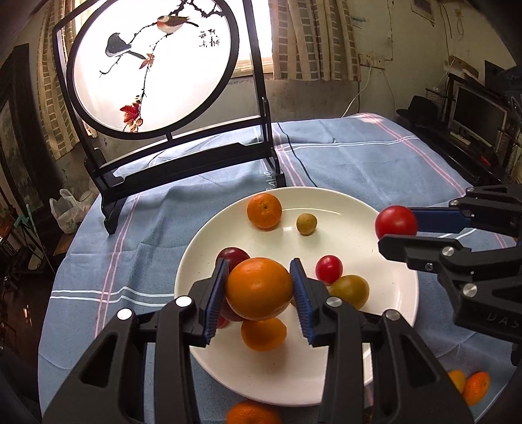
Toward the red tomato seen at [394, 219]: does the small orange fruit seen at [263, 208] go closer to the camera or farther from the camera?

closer

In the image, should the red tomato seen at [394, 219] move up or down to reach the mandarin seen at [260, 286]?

down

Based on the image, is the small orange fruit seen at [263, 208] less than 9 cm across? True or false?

true

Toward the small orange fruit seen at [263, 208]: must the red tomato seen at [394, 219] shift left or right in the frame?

left

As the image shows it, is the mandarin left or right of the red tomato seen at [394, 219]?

left

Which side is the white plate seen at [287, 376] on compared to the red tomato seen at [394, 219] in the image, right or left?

left

